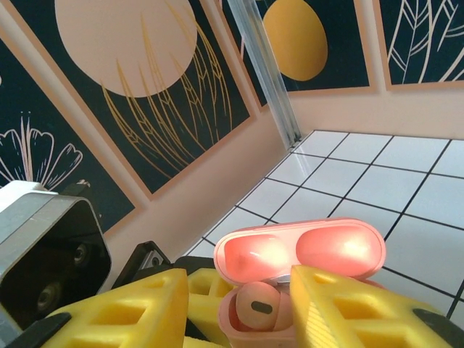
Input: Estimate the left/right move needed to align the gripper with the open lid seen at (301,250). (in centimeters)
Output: 2.3 cm to the right
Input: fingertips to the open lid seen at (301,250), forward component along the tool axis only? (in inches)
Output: 0.5 in
